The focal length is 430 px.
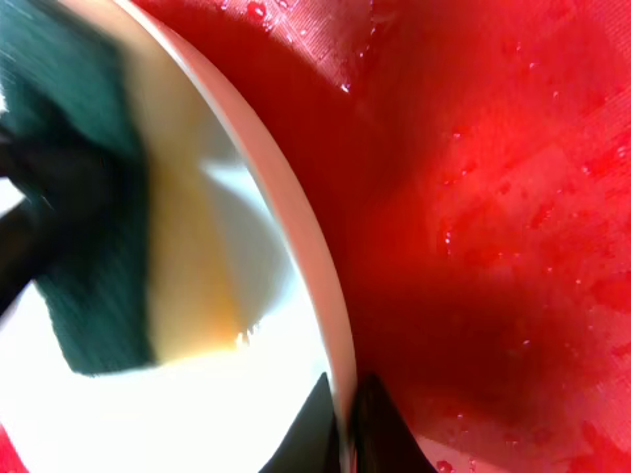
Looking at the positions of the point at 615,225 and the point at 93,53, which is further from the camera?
the point at 93,53

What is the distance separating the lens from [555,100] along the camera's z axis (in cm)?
6.2

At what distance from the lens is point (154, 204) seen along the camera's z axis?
0.100 m

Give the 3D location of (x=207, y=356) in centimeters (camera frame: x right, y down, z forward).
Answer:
(-2.7, 3.0, 10.8)

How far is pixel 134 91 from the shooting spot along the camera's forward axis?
9.4cm

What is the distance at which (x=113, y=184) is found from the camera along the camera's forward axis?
0.097 m

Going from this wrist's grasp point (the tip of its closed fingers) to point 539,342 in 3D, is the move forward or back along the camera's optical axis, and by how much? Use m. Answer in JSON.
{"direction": "back", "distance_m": 0.023}

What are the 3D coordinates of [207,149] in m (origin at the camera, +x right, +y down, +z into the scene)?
(-0.023, -0.018, 0.092)

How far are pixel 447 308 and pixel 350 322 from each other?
2.3 cm

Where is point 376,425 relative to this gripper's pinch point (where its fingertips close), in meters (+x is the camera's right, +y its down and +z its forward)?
(0.002, -0.004, -0.027)

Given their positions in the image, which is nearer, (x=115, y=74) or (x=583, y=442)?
(x=583, y=442)

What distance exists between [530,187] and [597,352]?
1.17 inches

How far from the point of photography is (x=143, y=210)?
10.1 cm

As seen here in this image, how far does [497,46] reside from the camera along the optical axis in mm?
64

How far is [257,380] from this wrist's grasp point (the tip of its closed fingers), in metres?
0.022

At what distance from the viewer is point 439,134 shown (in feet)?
0.240

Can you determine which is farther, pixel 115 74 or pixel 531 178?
pixel 115 74

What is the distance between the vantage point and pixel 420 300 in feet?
0.273

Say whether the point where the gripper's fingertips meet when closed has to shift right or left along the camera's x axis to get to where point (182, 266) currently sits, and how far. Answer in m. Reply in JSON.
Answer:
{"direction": "left", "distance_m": 0.039}

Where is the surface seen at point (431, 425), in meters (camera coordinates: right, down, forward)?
(0.025, 0.040, 0.089)

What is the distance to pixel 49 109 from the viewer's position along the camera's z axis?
0.095 metres

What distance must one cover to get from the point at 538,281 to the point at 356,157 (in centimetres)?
4.0
